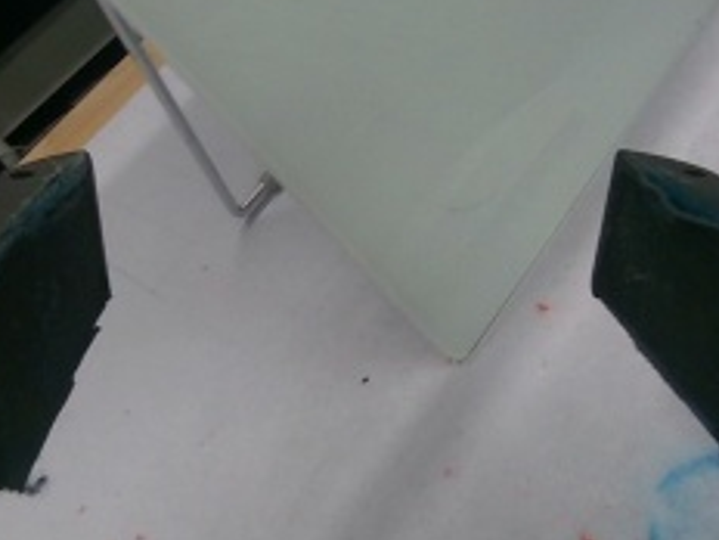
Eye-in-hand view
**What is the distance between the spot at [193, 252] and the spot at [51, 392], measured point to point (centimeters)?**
around 22.9 centimeters

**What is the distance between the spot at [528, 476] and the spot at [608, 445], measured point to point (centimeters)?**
around 2.3 centimeters

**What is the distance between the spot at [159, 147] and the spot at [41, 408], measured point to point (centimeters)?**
around 31.5 centimeters

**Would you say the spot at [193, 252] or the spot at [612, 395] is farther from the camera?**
the spot at [193, 252]

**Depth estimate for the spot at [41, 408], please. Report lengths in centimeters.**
around 8.2 centimeters

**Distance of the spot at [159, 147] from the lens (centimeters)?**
around 37.6 centimeters

